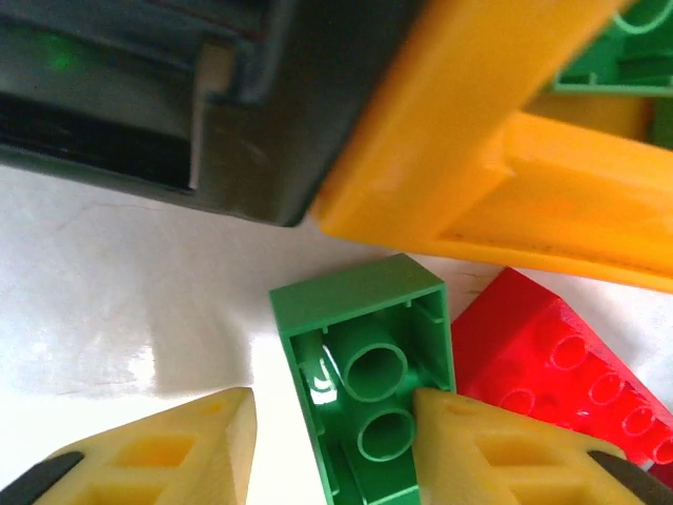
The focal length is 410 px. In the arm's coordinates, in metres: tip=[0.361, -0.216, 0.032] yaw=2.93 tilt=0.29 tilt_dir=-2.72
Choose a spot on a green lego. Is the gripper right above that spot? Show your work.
Green lego: at (365, 337)
Where the gripper would land: (334, 410)
Gap right in the image ≈ 0.003 m
Gap up in the image ≈ 0.023 m
Image right, in the arm's axes = (cos(yaw), sin(yaw)) = (cos(2.93), sin(2.93)) = (-0.978, 0.210)
Image up, in the arm's axes = (-sin(yaw), cos(yaw)) = (-0.210, -0.978)
Move = gap right × image right + gap up × image up = 0.003 × (-0.978, 0.210) + 0.023 × (-0.210, -0.978) = (-0.008, -0.022) m
Goal = tip + move = (0.361, -0.216) + (-0.008, -0.022) = (0.353, -0.238) m
Length of the move = √((-0.008)² + (-0.022)²) = 0.023 m
Lined up (within 0.02 m)? 0.023 ≥ 0.02, so no
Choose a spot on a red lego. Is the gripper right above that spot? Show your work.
Red lego: at (529, 358)
Where the gripper would land: (334, 410)
Gap right in the image ≈ 0.042 m
Gap up in the image ≈ 0.012 m
Image right, in the arm's axes = (cos(yaw), sin(yaw)) = (cos(2.93), sin(2.93)) = (-0.978, 0.210)
Image up, in the arm's axes = (-sin(yaw), cos(yaw)) = (-0.210, -0.978)
Move = gap right × image right + gap up × image up = 0.042 × (-0.978, 0.210) + 0.012 × (-0.210, -0.978) = (-0.044, -0.003) m
Goal = tip + move = (0.361, -0.216) + (-0.044, -0.003) = (0.317, -0.219) m
Length of the move = √((-0.044)² + (-0.003)²) = 0.044 m
Lined up (within 0.02 m)? 0.044 ≥ 0.02, so no
